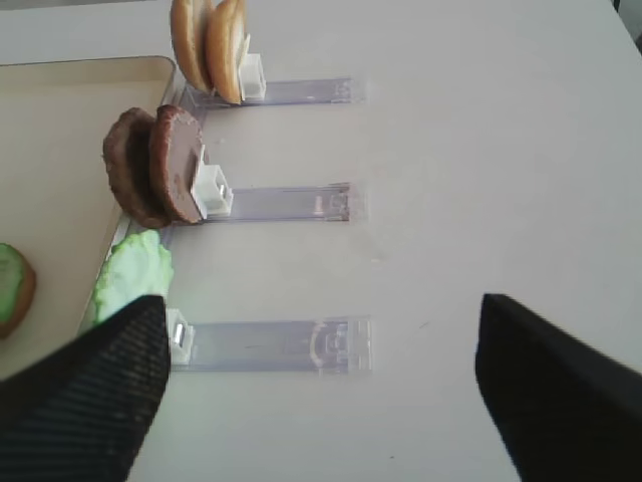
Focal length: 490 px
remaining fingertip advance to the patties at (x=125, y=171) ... 23.4 cm
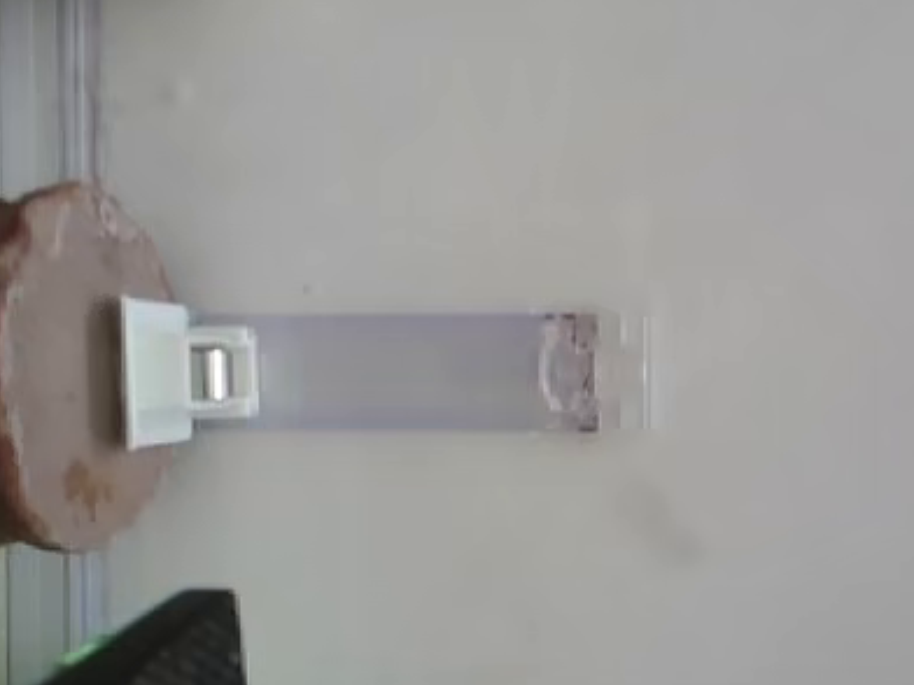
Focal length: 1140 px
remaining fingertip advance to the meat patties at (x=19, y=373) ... 13.7 cm
